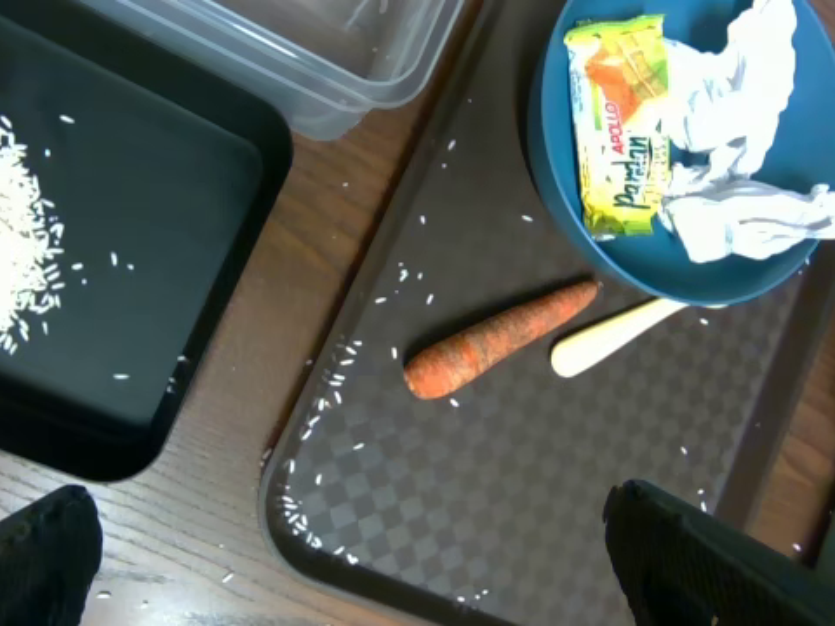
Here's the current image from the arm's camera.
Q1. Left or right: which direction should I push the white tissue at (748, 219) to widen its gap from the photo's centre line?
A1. right

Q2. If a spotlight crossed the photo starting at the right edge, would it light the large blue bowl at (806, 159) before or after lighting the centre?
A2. before

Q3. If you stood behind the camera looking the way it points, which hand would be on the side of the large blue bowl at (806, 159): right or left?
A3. right

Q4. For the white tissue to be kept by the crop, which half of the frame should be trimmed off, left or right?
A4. left

